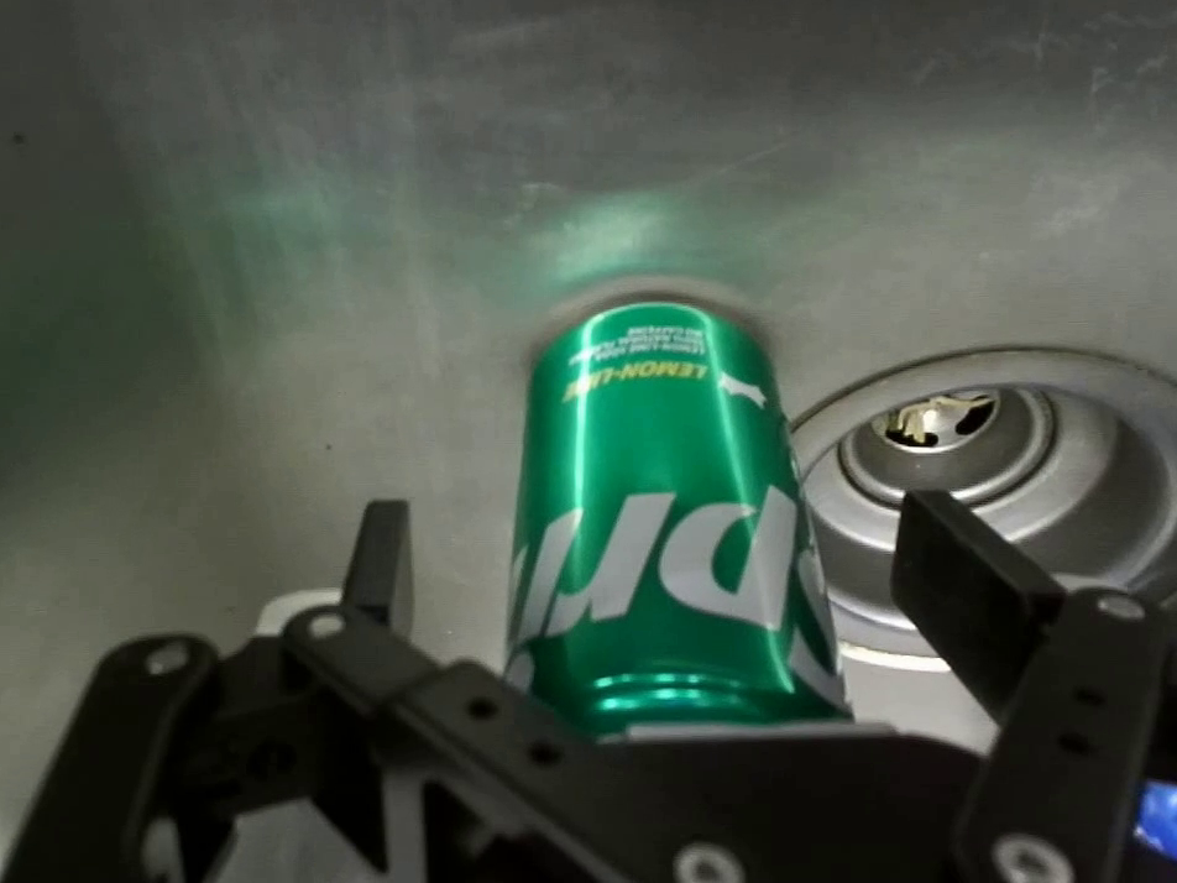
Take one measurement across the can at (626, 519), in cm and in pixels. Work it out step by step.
True span ≈ 5.4 cm
Opposite edges: (514, 526), (809, 508)
Span in the image = √((809 − 514)² + (526 − 508)²) = 296 px
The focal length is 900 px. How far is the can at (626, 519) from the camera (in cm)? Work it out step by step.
Distance from the camera = focal length × true span ÷ span in the image = 900 × 5.4 ÷ 296 = 16.4 cm
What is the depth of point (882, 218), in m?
0.18
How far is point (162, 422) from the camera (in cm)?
17.0
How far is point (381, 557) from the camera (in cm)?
13.6
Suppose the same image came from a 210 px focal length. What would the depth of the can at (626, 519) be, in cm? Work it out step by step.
Distance from the camera = focal length × true span ÷ span in the image = 210 × 5.4 ÷ 296 = 3.8 cm
